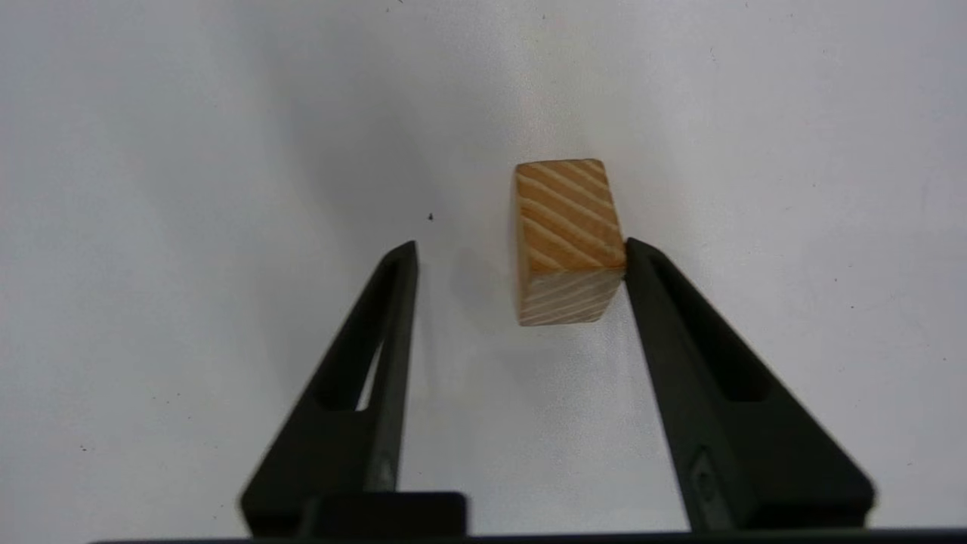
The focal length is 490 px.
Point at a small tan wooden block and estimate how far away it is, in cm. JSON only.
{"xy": [569, 231], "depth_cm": 12.3}
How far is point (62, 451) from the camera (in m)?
0.144
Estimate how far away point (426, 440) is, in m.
0.157
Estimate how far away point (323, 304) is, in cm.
14.0
